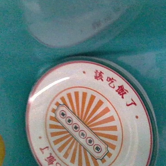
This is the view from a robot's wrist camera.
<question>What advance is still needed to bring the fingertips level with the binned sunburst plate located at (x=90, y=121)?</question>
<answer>10.7 cm.</answer>
